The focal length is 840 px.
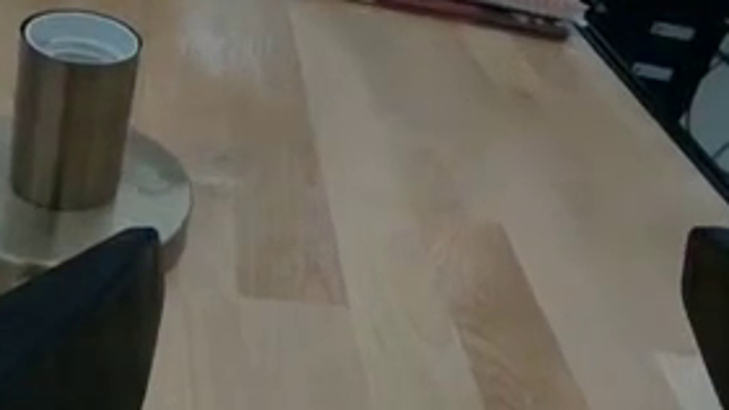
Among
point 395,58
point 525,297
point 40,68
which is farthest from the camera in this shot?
point 395,58

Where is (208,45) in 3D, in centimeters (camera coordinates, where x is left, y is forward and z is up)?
(8.8, 46.4, 9.0)

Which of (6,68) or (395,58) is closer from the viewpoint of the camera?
(6,68)

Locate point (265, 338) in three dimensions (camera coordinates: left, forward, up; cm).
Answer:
(3.6, 30.8, -4.7)

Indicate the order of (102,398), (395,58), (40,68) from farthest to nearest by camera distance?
(395,58)
(40,68)
(102,398)

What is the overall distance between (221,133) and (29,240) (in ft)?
0.401

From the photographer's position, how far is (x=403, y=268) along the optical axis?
0.360 meters

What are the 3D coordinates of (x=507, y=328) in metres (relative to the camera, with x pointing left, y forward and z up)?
(-0.058, 0.350, -0.049)

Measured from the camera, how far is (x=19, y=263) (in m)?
0.288

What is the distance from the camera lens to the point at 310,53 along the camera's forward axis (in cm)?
49.4

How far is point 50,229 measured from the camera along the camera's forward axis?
0.995ft

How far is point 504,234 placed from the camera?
0.401 m

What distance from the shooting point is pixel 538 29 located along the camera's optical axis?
0.624m

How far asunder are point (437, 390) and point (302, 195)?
0.368 ft

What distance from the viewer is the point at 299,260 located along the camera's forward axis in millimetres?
345

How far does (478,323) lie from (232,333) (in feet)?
0.333

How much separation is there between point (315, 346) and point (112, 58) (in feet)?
0.412

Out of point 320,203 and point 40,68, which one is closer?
point 40,68

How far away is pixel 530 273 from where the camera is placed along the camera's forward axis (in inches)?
15.07

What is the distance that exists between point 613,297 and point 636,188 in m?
0.108

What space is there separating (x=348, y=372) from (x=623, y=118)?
31.5 centimetres

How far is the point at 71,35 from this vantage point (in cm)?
29.1

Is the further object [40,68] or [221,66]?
[221,66]
